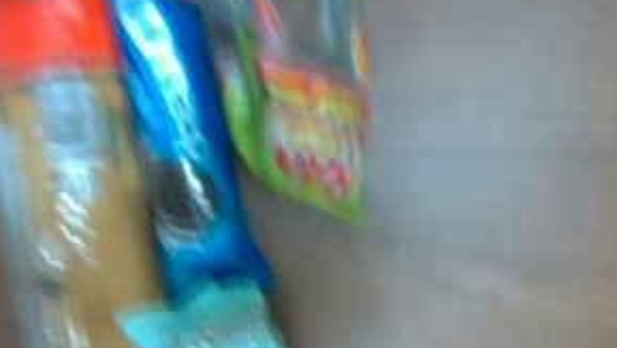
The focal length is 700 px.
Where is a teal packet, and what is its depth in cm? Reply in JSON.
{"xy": [216, 344], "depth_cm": 35.4}
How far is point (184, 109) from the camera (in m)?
0.366
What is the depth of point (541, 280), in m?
0.418
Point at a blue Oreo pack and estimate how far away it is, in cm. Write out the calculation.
Position in the image: (210, 250)
Edges: (135, 129), (221, 109)
Apparent size = sqrt((221 - 135)^2 + (129 - 109)^2) = 88 px
Actual size ≈ 4.6 cm
Distance = focal length * actual size / apparent size = 700 * 4.6 / 88 = 36.6 cm
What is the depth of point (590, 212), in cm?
42.1
